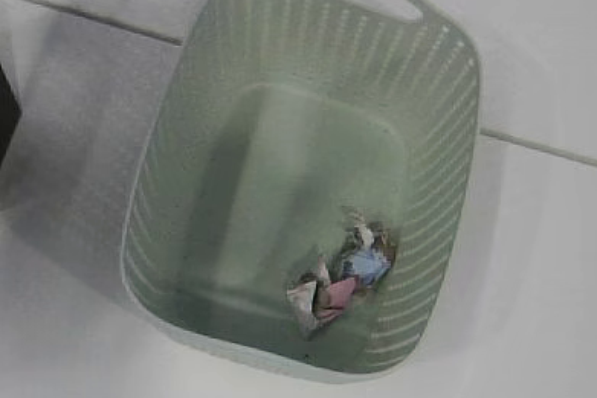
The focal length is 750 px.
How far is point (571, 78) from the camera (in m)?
0.522
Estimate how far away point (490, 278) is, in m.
0.472
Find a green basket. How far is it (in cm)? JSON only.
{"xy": [315, 104], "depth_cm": 47.7}
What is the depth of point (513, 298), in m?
0.471
